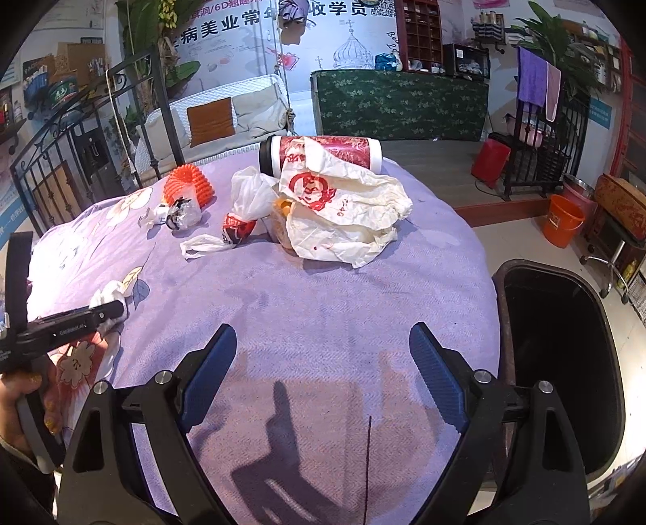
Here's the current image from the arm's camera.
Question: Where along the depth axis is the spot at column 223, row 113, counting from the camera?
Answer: 1.51 metres

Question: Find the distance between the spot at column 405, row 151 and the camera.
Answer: 1.90 metres

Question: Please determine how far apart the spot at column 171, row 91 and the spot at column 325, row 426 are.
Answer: 2.98 metres

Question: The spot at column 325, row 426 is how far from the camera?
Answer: 0.12 metres

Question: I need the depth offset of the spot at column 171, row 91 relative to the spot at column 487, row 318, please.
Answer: 1.60 metres

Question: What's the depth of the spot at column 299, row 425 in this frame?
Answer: 0.12 metres

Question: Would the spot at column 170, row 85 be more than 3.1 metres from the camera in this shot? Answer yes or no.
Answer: No

